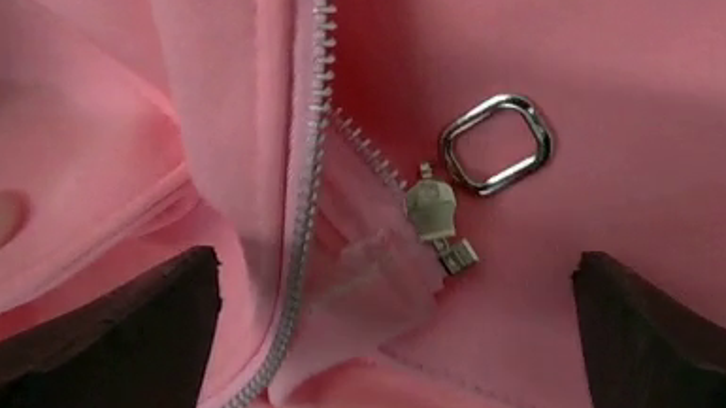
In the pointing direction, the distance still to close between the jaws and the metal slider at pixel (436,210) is 0.009 meters.
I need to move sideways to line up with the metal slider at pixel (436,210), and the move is 0.008 meters right.
